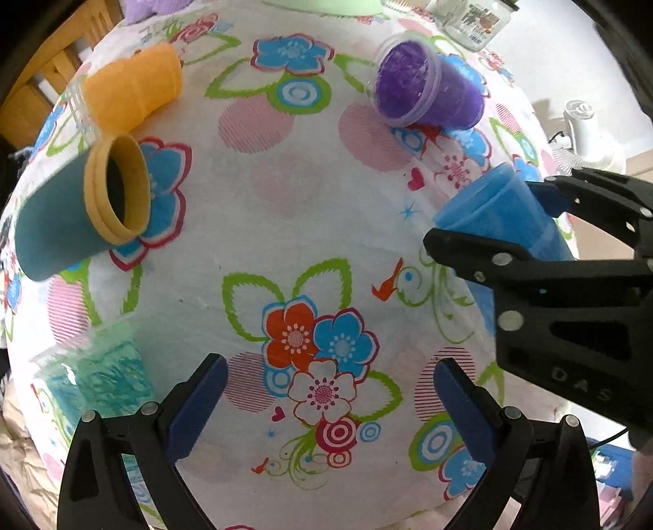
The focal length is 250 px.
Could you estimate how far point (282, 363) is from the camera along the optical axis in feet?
0.454

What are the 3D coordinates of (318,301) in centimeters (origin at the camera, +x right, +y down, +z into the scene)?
(-0.6, 1.0, 14.5)

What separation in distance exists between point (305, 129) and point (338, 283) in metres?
0.109

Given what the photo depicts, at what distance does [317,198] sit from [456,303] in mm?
121

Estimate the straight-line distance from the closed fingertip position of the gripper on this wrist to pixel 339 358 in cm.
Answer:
1.9

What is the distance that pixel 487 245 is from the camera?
8.2cm

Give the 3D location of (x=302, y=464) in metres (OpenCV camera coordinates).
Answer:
(-0.017, 0.121, 0.136)

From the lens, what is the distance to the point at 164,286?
5.00 inches

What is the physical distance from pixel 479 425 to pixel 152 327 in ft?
0.562

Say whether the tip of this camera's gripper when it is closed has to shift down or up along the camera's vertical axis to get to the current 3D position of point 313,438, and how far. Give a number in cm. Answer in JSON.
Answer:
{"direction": "down", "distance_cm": 6.5}

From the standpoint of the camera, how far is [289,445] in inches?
5.32

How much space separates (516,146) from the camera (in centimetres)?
20.1

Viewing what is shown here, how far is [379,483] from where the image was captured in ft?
0.474

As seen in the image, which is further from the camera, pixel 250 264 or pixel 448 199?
pixel 448 199

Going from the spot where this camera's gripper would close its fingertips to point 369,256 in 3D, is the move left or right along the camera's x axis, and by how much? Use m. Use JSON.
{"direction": "right", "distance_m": 0.025}

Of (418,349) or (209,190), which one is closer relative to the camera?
(209,190)

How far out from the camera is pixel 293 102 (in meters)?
0.149

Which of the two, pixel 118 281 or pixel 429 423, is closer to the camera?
pixel 118 281

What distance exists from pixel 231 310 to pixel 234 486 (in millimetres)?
129

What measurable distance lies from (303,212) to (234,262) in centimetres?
5.1

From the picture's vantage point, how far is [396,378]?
15.2 cm

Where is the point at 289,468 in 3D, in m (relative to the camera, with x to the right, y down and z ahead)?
(-0.026, 0.124, 0.134)

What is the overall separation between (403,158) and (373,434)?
197mm

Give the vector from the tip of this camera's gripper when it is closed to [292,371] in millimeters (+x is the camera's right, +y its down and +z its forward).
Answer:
(-21, 16, 9)

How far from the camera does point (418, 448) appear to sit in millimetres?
152
